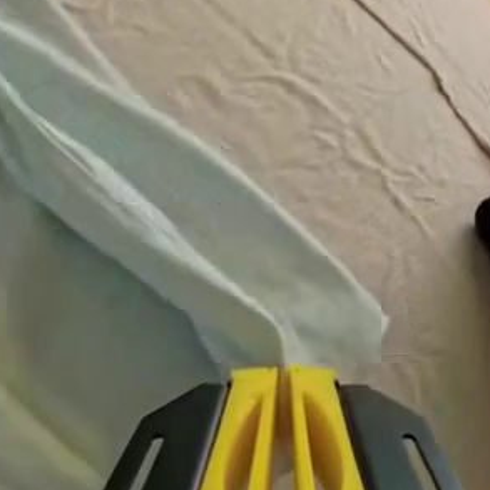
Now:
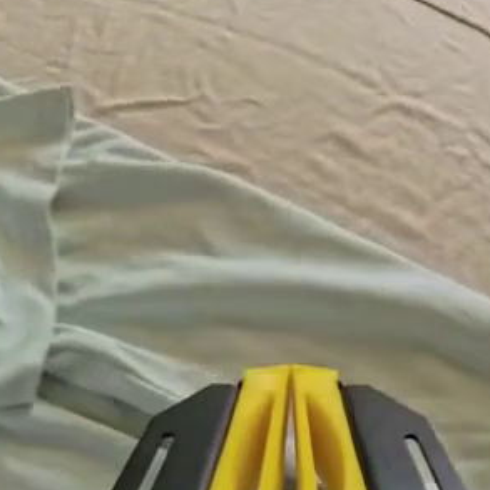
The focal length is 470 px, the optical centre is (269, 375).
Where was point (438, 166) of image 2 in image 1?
[295, 141]
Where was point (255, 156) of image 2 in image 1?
[112, 69]
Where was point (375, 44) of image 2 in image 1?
[301, 31]
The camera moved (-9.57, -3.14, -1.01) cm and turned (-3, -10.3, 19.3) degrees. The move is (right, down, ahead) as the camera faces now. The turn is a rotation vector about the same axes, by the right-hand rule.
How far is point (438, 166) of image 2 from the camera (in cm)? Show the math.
Same point in image 1: (295, 141)
Lens distortion: too large to triangulate
Estimated depth: about 27.1 cm
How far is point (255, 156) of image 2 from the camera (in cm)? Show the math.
Same point in image 1: (112, 69)
Lens distortion: too large to triangulate
Estimated depth: about 24.7 cm
